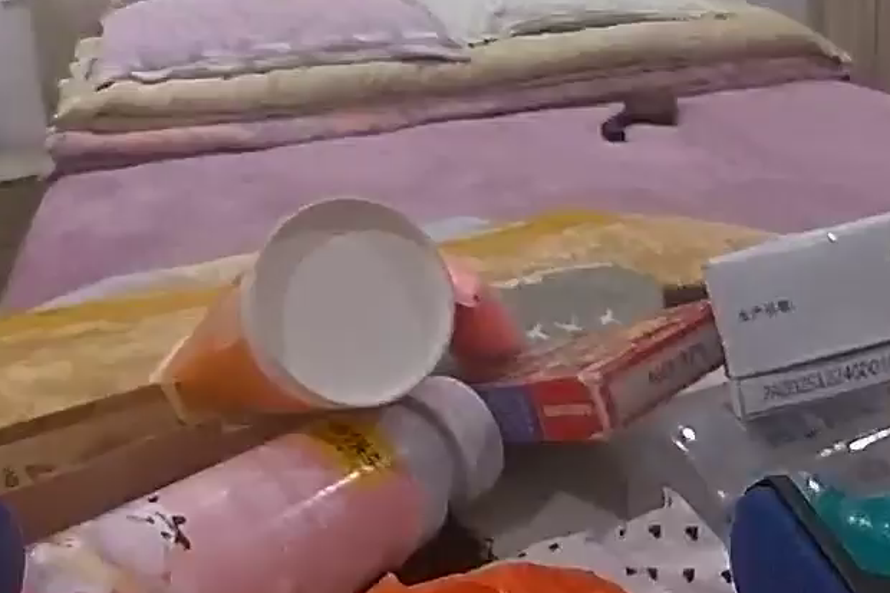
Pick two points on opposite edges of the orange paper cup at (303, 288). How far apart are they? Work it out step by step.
True size ~ 4.8 cm
Endpoints: (300, 212), (309, 410)
Apparent size = sqrt((309 - 300)**2 + (410 - 212)**2) = 198 px
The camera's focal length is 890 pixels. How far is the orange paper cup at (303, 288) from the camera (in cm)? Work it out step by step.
Depth = focal length * true size / apparent size = 890 * 4.8 / 198 = 21.6 cm
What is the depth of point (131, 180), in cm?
141.1
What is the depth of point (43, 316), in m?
0.409
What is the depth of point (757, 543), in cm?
9.7
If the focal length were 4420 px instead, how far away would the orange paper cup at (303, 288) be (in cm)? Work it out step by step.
Depth = focal length * true size / apparent size = 4420 * 4.8 / 198 = 107.2 cm
